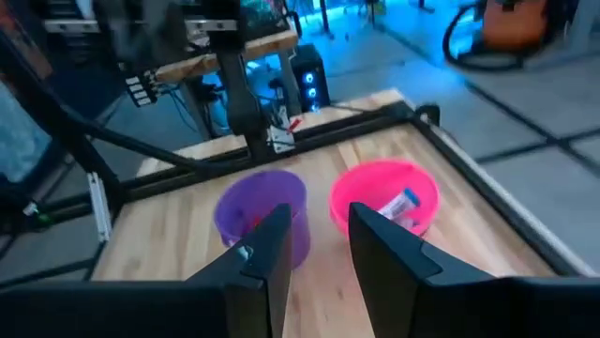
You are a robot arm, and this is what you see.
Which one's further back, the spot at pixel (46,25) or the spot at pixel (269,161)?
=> The spot at pixel (269,161)
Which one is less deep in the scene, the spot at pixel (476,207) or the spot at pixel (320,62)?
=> The spot at pixel (476,207)
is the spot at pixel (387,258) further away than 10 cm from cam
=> No
